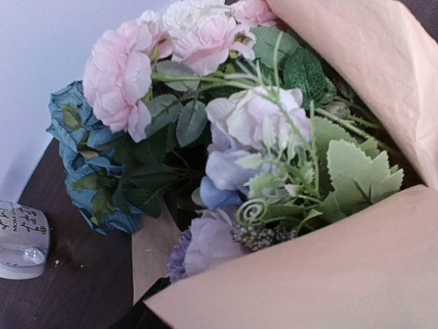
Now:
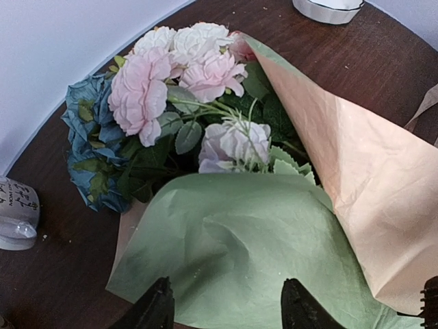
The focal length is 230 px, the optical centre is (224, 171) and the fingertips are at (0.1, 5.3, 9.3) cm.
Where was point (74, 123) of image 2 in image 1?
[60, 134]
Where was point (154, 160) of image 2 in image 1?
[151, 157]
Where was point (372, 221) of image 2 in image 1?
out of view
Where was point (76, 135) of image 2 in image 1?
[65, 147]
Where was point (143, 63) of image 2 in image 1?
[117, 37]
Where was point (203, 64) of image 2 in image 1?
[197, 29]
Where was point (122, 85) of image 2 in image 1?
[93, 68]
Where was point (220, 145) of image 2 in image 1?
[229, 130]
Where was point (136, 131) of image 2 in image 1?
[122, 124]
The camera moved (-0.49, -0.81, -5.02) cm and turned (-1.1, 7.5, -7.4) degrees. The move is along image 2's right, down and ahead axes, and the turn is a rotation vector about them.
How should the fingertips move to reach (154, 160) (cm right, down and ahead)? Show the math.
In image 1: (151, 157)
Lens distortion: small
With the camera's turn undone = (151, 157) rotated by (1.1, -7.5, 7.4) degrees = (119, 140)
Parallax in x = 119 - 154 = -35 px
Pixels from centre = 119 - 224 = -105 px
Depth = (focal length * move right - pixels from centre * move ahead) / parallax = (230 * (-0.49) - (-105) * (-5.02)) / (-35) = (-112.7 - 527.1) / (-35) = -639.8 / (-35) = 18.3 cm
Right of the camera ≈ -5.8 cm
Down from the camera ≈ -0.9 cm
From the fingertips = (right, down, depth) - fingertips = (-5.8, -0.9, 18.3) - (0.1, 5.3, 9.3) = (-5.9, -6.2, 9.0) cm
Between the fingers? no
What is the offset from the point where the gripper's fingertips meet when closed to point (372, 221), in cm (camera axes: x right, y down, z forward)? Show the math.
In image 1: out of view, so can't triangulate
Estimated depth ≈ 15.9 cm
Right of the camera ≈ 12.1 cm
Down from the camera ≈ 4.0 cm
From the fingertips = (right, down, depth) - fingertips = (12.1, 4.0, 15.9) - (0.1, 5.3, 9.3) = (12.0, -1.3, 6.6) cm
Between the fingers? no
